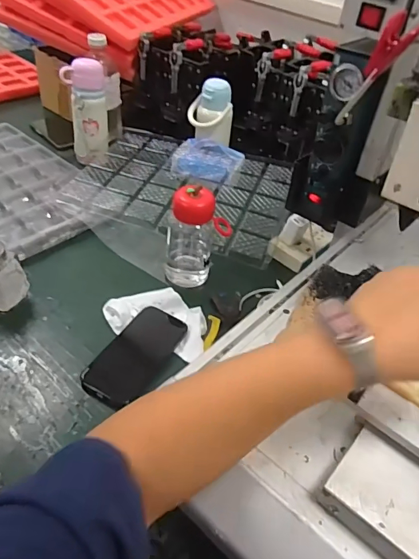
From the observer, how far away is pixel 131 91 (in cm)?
109.3

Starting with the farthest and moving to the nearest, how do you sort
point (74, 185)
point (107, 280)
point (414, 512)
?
point (74, 185) > point (107, 280) > point (414, 512)

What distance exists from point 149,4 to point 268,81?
15.94 inches

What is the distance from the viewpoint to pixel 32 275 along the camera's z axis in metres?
0.74

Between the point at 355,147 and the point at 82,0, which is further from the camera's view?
the point at 82,0

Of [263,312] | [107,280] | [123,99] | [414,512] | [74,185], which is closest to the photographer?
[414,512]

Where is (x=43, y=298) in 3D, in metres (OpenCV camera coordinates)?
(-0.268, 0.031, 0.703)

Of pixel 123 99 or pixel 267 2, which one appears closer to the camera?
pixel 123 99

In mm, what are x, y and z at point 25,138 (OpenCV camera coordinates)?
(-429, -327, 1019)

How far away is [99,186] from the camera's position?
0.86m

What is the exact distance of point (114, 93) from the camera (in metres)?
1.04

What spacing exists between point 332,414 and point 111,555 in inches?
9.35

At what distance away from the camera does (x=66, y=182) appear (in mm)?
863

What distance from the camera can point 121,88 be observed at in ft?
3.55

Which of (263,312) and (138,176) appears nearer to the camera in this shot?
(263,312)

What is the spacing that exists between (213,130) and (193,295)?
0.48 m

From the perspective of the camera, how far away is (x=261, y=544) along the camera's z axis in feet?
1.16

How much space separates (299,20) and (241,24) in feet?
0.61

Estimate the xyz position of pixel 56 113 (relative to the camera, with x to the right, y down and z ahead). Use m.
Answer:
(-0.420, -0.456, 1.200)

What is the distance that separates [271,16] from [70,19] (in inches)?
26.36

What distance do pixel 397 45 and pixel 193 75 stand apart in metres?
0.67

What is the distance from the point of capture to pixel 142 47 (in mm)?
1009

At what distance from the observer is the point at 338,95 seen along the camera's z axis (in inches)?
22.66
